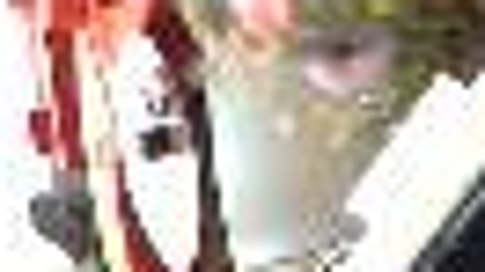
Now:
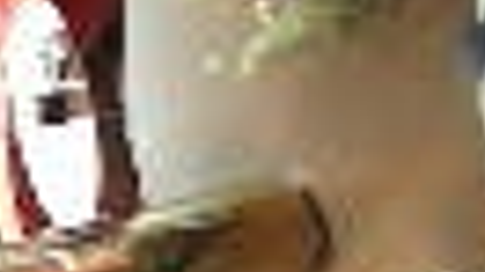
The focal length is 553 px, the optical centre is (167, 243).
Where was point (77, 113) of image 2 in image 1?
[179, 149]
